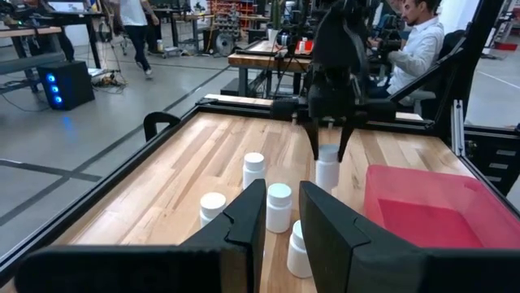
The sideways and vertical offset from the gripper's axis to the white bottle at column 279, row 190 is 1 centimeter right and 14 centimeters down.
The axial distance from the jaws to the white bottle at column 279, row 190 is 25 centimeters.
